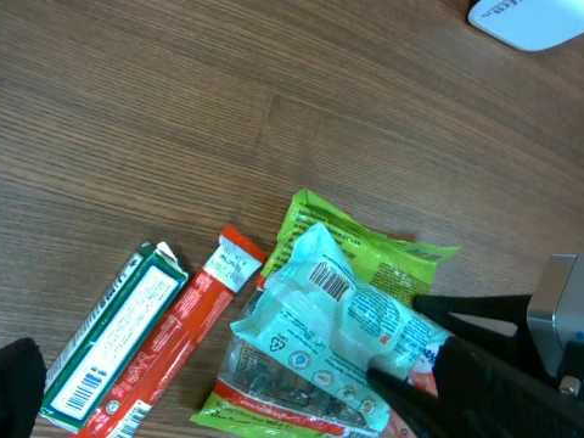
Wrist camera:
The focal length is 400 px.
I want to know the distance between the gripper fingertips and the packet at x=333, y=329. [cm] 14.6 centimeters
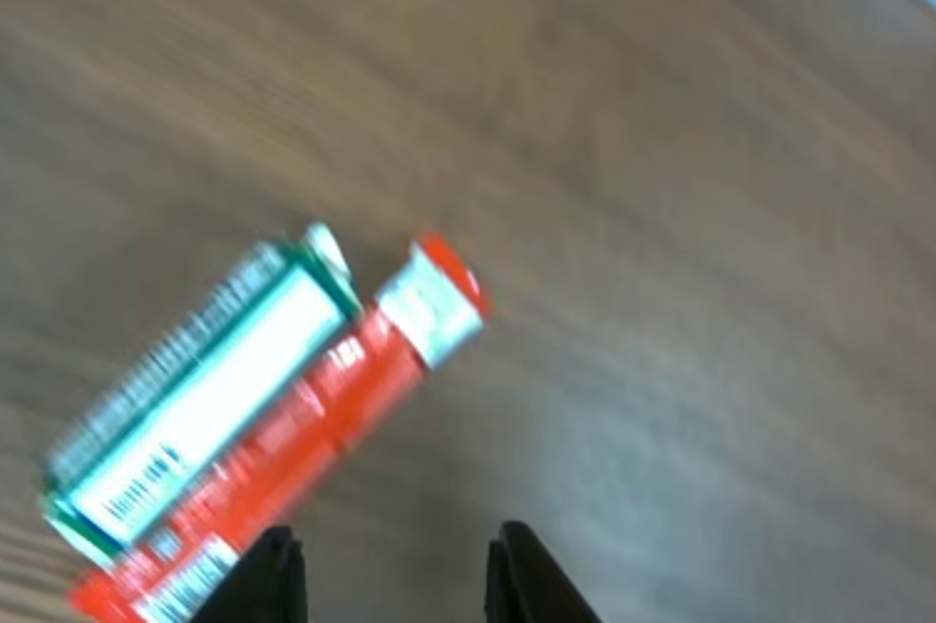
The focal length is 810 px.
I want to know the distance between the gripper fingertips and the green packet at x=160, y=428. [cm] 12.5 centimeters
